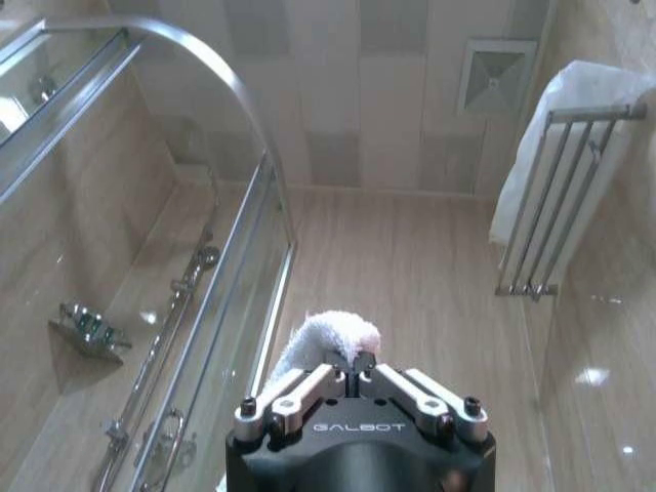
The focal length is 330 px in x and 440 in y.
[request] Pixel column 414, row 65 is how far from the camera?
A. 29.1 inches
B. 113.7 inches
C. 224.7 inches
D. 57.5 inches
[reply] D. 57.5 inches
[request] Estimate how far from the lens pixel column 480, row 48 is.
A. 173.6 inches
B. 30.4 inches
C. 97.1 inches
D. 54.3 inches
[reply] D. 54.3 inches
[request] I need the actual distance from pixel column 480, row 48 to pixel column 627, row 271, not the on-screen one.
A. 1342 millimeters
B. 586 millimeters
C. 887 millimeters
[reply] C. 887 millimeters
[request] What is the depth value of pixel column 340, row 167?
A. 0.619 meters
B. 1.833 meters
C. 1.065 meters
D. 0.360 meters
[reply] B. 1.833 meters
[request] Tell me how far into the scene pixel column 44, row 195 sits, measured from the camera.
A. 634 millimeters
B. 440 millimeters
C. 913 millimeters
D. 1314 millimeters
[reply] D. 1314 millimeters
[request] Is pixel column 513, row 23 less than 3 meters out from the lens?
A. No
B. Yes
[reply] B. Yes
